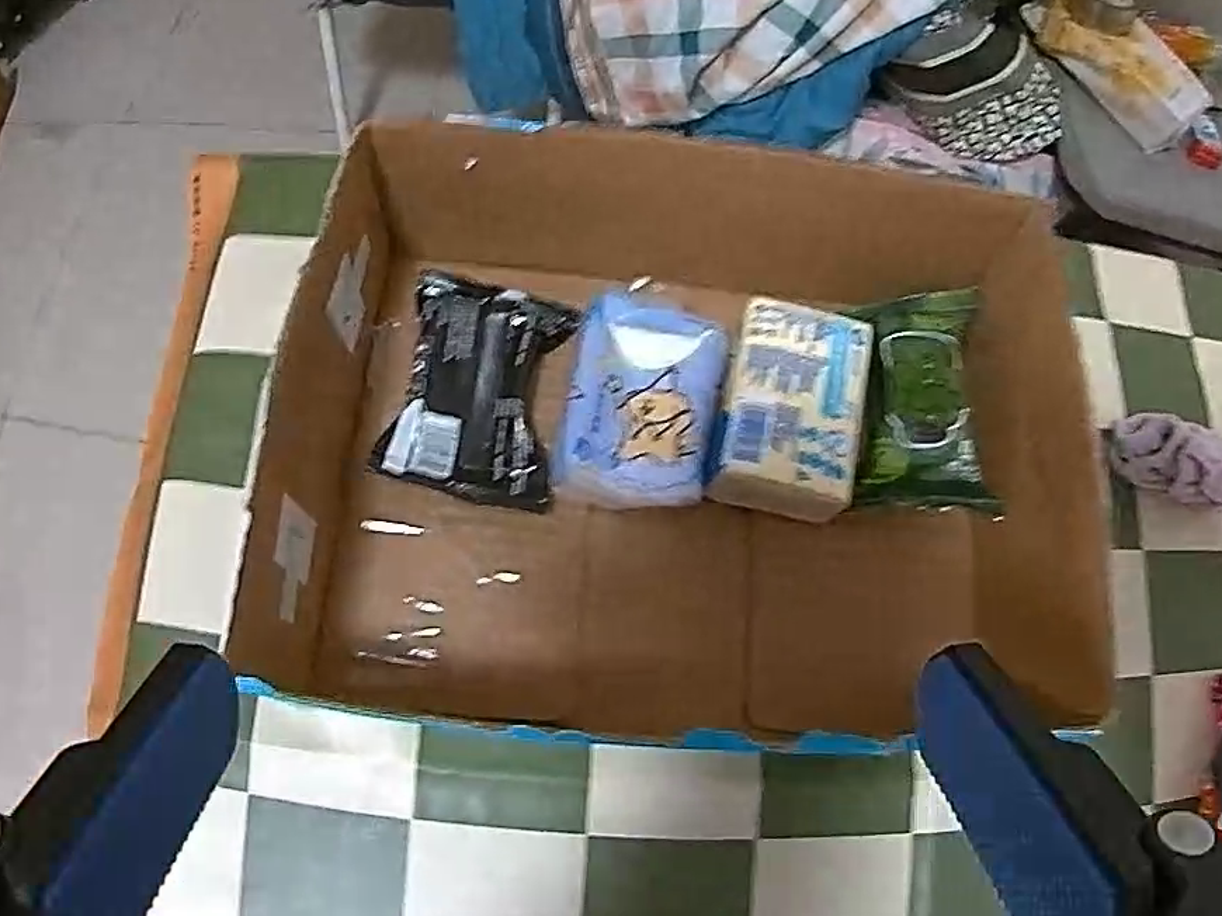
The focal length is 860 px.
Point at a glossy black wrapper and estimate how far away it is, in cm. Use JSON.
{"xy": [468, 389], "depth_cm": 39.7}
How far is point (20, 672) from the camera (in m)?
1.008
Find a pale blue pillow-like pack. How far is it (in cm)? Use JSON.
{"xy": [645, 394], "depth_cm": 40.3}
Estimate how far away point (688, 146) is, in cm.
36.3
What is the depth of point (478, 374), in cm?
40.0
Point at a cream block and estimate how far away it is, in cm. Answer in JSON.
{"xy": [792, 401], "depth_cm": 37.8}
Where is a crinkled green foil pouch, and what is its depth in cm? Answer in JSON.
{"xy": [926, 401], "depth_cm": 37.9}
